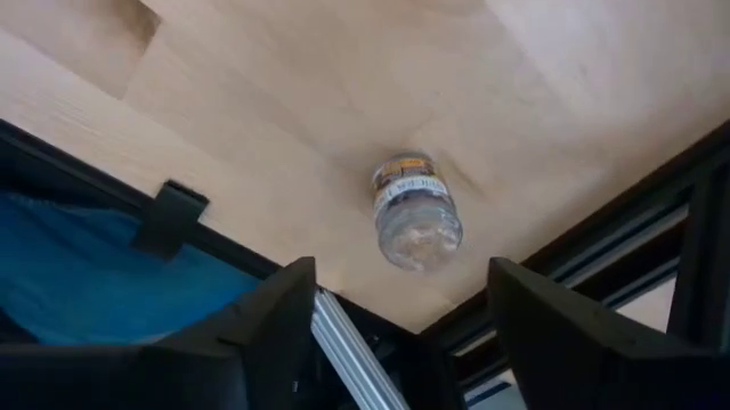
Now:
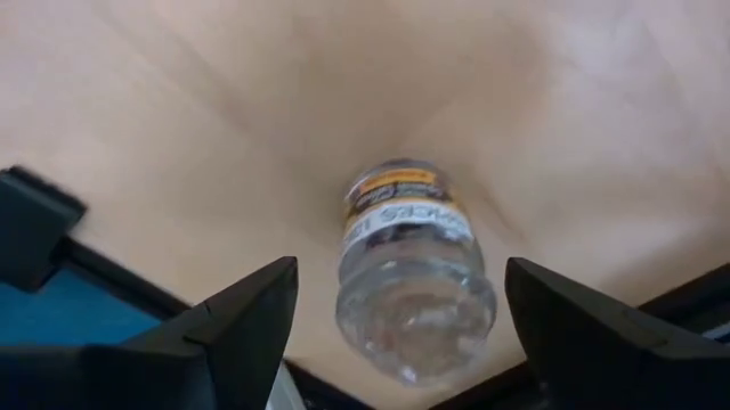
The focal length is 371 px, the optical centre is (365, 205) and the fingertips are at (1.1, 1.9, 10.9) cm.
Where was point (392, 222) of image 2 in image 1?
[403, 190]
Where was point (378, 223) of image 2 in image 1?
[395, 192]
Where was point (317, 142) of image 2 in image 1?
[353, 148]
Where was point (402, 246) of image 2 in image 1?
[409, 202]
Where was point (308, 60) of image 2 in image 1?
[347, 104]
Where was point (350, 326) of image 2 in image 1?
[387, 248]
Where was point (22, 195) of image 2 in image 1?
[174, 197]
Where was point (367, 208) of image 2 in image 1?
[388, 184]
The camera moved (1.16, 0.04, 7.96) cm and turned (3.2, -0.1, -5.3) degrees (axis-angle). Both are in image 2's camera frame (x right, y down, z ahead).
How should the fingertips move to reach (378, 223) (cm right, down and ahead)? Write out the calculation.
Same point in image 1: (395, 192)
Lens distortion: small
With the camera's turn undone = (395, 192) rotated by (-3.2, 0.1, 5.3) degrees = (396, 216)
Parallax in x = 396 - 378 = 18 px
Pixels from centre = 396 - 365 = 31 px
Depth = (focal length * move right - pixels from centre * move ahead) / parallax = (371 * 1.16 - 31 * 7.96) / 18 = (430.36 - 246.76) / 18 = 183.6 / 18 = 10.2 cm
Right of the camera = (x - centre x) * depth / focal length = (378 - 365) * 10.2 / 371 = 0.4 cm
Down from the camera = (y - centre y) * depth / focal length = (223 - 205) * 10.2 / 371 = 0.5 cm
From the fingertips = (right, down, depth) - fingertips = (0.4, 0.5, 10.2) - (1.1, 1.9, 10.9) = (-0.7, -1.4, -0.7) cm
Between the fingers? maybe
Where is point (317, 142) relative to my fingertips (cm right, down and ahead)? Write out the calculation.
Same point in image 1: (353, 148)
Lens distortion: small
With the camera's turn undone = (353, 148) rotated by (-3.2, 0.1, 5.3) degrees = (358, 168)
Parallax in x = 358 - 317 = 41 px
Pixels from centre = 358 - 365 = -7 px
Depth = (focal length * move right - pixels from centre * move ahead) / parallax = (371 * 1.16 - (-7) * 7.96) / 41 = (430.36 - (-55.72)) / 41 = 486.08 / 41 = 11.9 cm
Right of the camera = (x - centre x) * depth / focal length = (317 - 365) * 11.9 / 371 = -1.5 cm
Down from the camera = (y - centre y) * depth / focal length = (142 - 205) * 11.9 / 371 = -2.0 cm
From the fingertips = (right, down, depth) - fingertips = (-1.5, -2.0, 11.9) - (1.1, 1.9, 10.9) = (-2.6, -3.9, 1.0) cm
Between the fingers? no
